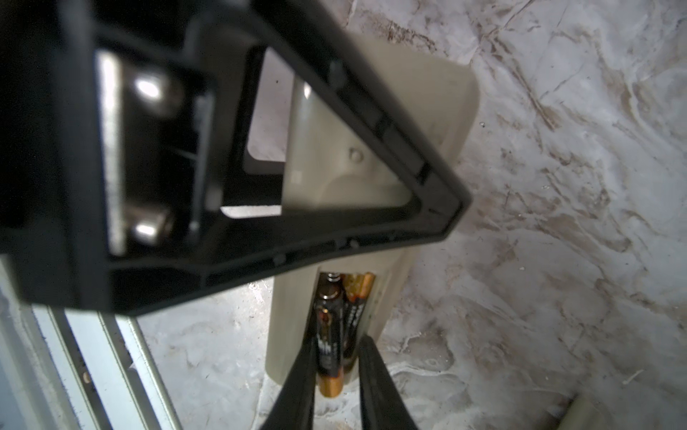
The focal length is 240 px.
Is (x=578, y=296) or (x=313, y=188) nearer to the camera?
(x=313, y=188)

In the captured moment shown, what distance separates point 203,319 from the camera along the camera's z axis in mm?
171

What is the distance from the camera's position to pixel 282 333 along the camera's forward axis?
0.092 m

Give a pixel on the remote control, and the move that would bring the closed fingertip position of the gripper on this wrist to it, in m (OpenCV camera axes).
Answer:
(442, 111), offset (0.026, -0.073, -0.037)

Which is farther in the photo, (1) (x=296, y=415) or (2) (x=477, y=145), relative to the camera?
(2) (x=477, y=145)

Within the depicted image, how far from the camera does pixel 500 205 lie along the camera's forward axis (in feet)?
0.585

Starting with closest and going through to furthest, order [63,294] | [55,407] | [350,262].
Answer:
1. [63,294]
2. [350,262]
3. [55,407]

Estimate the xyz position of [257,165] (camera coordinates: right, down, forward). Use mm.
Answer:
(-29, -16, 87)

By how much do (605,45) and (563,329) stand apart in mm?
203

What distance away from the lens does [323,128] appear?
0.056 metres

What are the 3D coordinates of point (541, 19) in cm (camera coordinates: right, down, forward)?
(15.5, -13.7, 18.3)

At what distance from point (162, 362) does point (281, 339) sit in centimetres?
13.8

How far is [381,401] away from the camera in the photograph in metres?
0.064

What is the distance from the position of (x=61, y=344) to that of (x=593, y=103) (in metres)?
0.420

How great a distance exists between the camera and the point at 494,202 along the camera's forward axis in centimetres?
17.8

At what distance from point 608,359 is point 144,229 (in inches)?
11.28

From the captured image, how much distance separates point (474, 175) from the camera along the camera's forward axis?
0.179m

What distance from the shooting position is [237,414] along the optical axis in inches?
6.68
